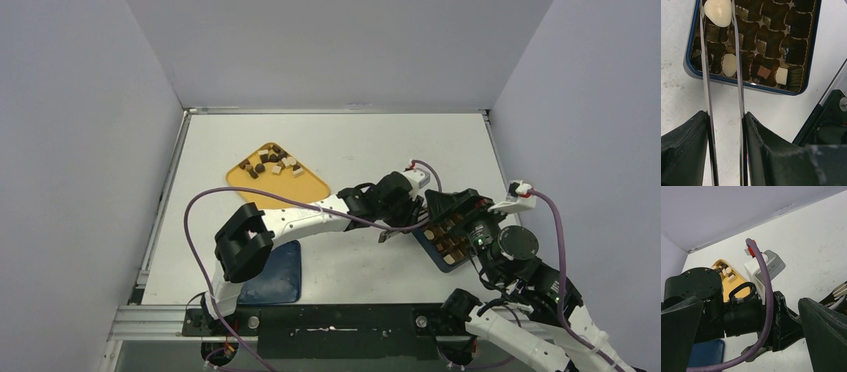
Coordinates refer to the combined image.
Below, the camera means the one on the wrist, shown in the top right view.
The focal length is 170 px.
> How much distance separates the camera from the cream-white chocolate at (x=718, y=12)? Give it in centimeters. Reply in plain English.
14.0 cm, roughly.
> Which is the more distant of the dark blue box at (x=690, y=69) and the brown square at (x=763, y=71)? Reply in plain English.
It would be the brown square.
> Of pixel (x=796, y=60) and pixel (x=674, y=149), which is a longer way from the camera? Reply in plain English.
Pixel (x=796, y=60) is the farther one.
